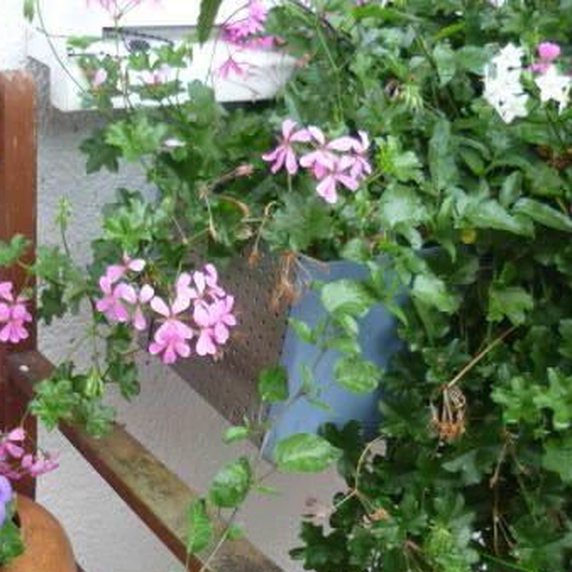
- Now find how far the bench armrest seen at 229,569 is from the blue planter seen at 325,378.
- Around 21 cm.
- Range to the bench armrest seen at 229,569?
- Around 140 cm.
